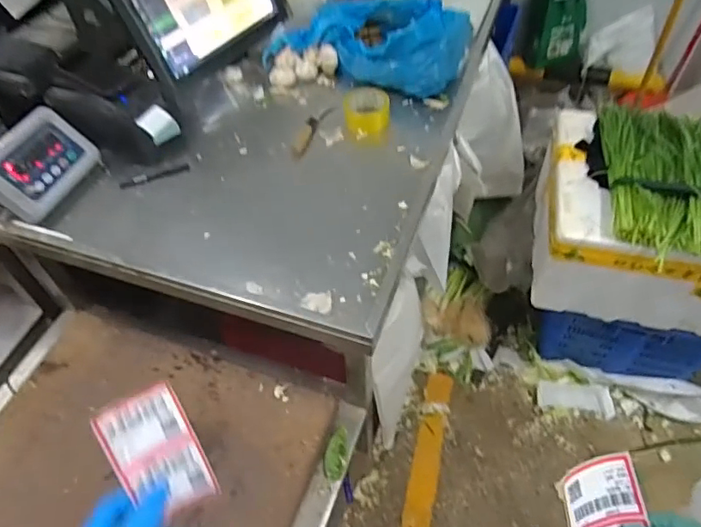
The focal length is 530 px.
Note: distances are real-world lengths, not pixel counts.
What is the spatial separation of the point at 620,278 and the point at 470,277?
50.2cm

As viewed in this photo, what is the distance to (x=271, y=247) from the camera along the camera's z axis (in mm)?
952

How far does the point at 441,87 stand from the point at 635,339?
827 millimetres

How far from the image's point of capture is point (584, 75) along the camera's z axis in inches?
88.23

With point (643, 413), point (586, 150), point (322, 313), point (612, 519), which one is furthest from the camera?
point (643, 413)

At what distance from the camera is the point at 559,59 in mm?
2221

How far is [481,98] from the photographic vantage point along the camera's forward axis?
1.577m

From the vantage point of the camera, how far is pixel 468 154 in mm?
1294

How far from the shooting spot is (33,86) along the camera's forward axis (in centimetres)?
107.3

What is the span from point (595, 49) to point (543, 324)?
1.330m

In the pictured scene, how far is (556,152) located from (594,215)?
0.239 m

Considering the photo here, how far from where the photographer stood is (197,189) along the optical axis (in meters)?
1.050

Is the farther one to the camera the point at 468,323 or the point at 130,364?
the point at 468,323

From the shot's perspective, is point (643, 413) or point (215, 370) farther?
point (643, 413)

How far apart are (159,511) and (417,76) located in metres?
1.015

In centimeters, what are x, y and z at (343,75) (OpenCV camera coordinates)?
(-1.7, -44.6, 125.3)

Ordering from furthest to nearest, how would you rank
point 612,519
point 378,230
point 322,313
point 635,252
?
1. point 635,252
2. point 378,230
3. point 322,313
4. point 612,519

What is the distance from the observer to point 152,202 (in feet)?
3.394

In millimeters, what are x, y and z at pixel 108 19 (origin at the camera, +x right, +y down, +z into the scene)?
(-600, -605, 1308)

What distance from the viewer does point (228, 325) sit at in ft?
3.966

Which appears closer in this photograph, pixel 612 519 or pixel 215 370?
pixel 612 519

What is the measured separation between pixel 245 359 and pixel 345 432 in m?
0.251

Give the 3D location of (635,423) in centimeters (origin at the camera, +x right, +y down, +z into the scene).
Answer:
(82.1, 46.0, 154.1)
